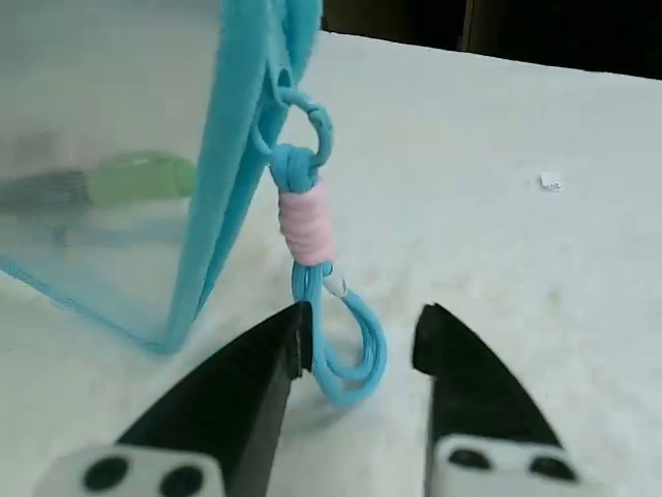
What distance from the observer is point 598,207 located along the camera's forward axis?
0.28 meters

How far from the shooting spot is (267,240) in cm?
27.1

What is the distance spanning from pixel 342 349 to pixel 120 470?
15.2 centimetres

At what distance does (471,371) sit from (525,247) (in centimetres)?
17.0

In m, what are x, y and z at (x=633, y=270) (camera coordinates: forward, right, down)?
(0.243, 0.152, 0.011)

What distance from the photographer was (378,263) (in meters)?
0.26

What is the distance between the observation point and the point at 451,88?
1.234ft

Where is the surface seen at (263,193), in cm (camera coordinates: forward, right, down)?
(30.1, -5.0, -3.6)

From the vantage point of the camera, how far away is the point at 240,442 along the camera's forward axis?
82 millimetres

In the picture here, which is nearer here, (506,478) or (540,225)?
(506,478)

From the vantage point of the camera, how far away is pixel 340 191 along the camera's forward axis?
29.8 centimetres

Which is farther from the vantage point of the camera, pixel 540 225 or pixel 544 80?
pixel 544 80

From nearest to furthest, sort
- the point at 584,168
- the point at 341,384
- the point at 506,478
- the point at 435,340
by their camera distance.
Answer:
the point at 506,478 → the point at 435,340 → the point at 341,384 → the point at 584,168

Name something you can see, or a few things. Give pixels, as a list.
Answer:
- pull cord (306, 223)

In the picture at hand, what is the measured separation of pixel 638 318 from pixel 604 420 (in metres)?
0.06

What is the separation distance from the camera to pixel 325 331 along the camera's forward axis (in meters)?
0.23

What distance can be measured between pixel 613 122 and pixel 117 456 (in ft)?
1.20

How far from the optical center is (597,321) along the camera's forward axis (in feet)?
0.73
